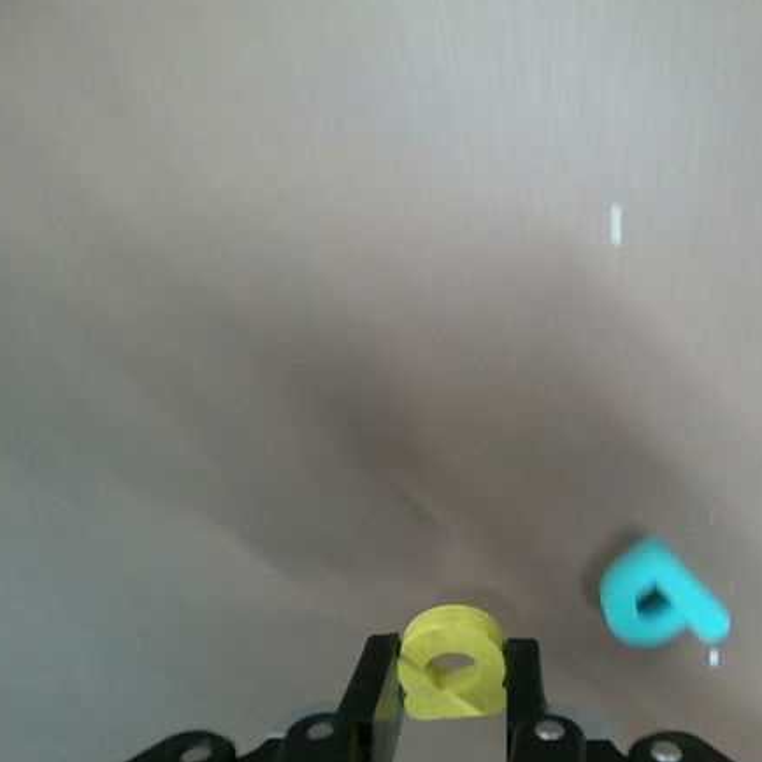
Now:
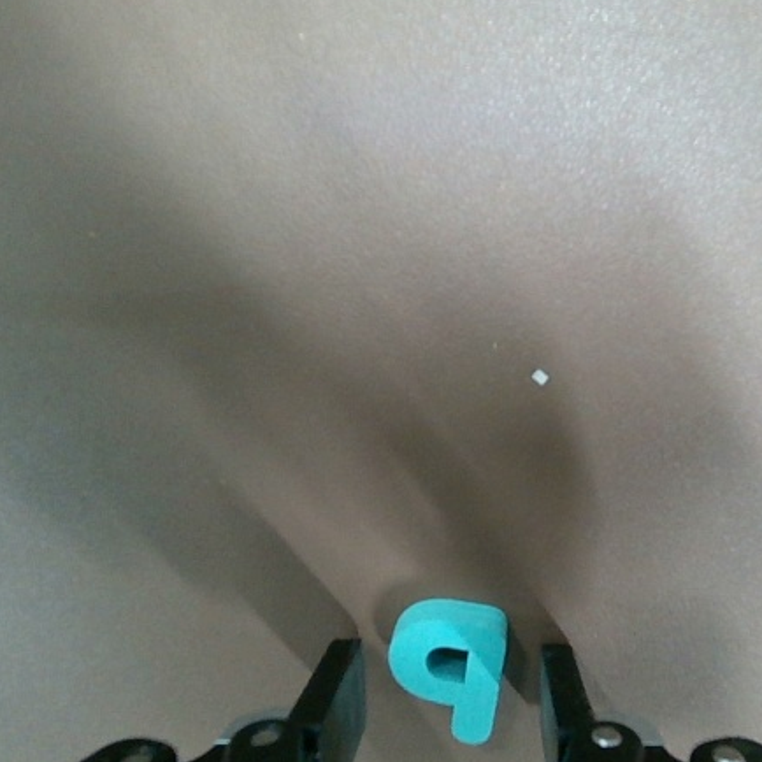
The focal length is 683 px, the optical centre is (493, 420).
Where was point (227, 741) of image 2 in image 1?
on the gripper
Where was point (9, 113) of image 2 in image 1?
[130, 100]
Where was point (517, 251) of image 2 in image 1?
[576, 119]
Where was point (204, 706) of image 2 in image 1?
[375, 599]
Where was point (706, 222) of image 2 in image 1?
[729, 57]
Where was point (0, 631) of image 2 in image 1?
[185, 570]
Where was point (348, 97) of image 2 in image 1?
[412, 19]
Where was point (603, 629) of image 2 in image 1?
[711, 440]
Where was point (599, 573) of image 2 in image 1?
[698, 389]
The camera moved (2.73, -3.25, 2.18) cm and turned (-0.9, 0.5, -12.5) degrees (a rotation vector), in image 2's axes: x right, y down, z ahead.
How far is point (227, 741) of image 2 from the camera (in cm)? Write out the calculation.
Match in image 1: it moves with the camera, so can't triangulate
Depth by eye ≈ 11.6 cm
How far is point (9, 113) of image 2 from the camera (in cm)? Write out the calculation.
Match in image 1: (130, 100)
Lens distortion: small
Without the rotation = (130, 100) rotated by (0.9, -0.5, 12.5) degrees = (199, 13)
Parallax in x = 199 − 9 = 190 px
Pixels from centre = 199 − 493 = -294 px
Depth = (focal length × move right − pixels from centre × move ahead) ÷ parallax = (683 × 2.73 − (-294) × 2.18) ÷ 190 = (1864.59 − (-640.92)) ÷ 190 = 2505.51 ÷ 190 = 13.2 cm
